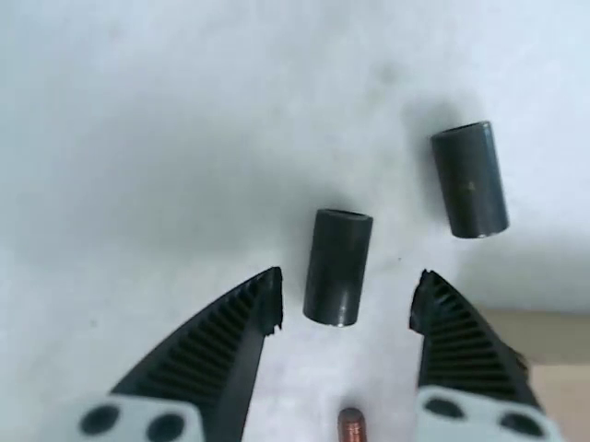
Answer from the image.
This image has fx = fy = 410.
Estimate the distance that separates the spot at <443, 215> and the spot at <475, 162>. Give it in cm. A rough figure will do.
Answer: 3 cm
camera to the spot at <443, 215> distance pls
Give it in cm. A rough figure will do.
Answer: 17 cm
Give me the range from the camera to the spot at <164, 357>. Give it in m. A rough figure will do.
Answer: 0.09 m
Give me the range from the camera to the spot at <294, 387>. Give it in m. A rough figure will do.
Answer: 0.18 m
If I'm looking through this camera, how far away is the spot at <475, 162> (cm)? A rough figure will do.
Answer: 15 cm
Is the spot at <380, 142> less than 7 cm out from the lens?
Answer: No
